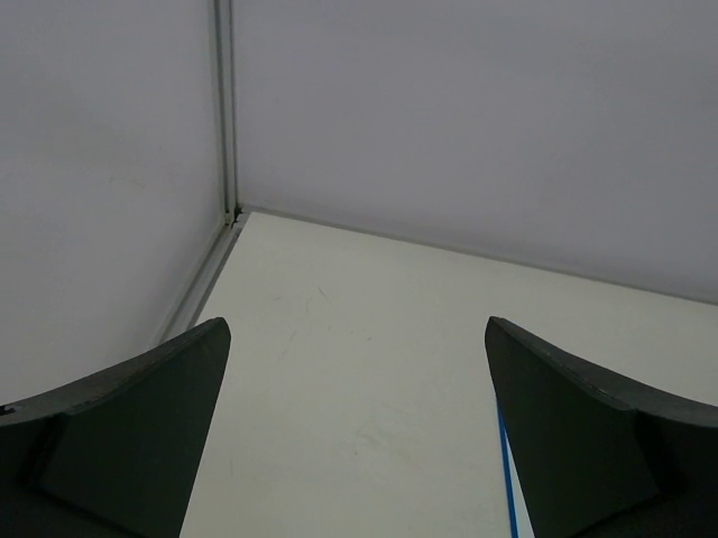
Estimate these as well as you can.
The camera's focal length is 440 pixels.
> which is nearer, pixel (138, 121) or pixel (471, 351)
Tell me briefly.
Pixel (138, 121), it seems.
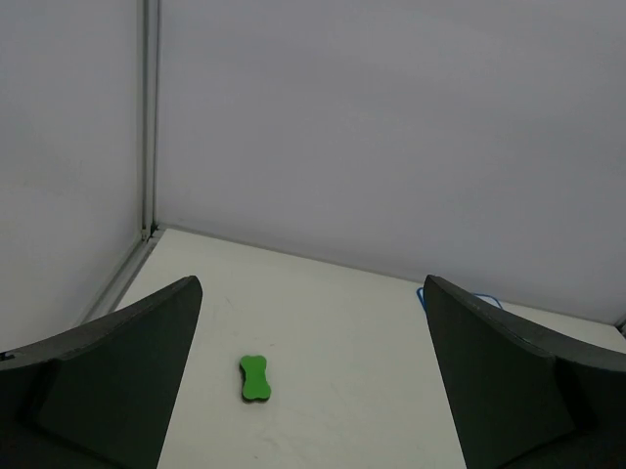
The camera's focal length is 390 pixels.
> which is nearer, pixel (437, 344) or pixel (359, 96)
Tell me briefly.
Pixel (437, 344), it seems.
